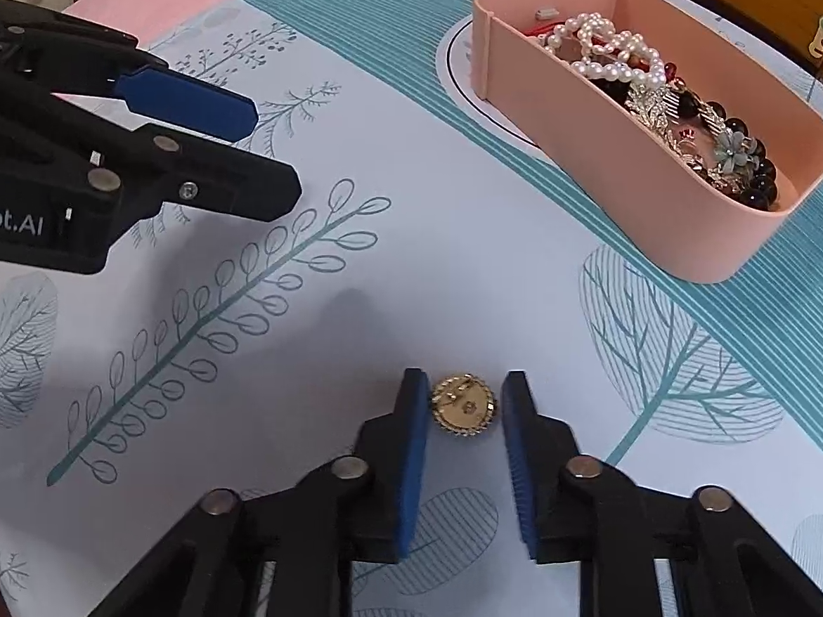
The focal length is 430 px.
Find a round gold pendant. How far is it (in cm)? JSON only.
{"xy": [464, 405], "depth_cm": 12.7}
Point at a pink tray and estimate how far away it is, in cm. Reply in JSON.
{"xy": [698, 234], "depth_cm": 13.3}
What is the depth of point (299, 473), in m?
0.117
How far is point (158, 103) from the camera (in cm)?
11.8
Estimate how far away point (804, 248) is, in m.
0.168
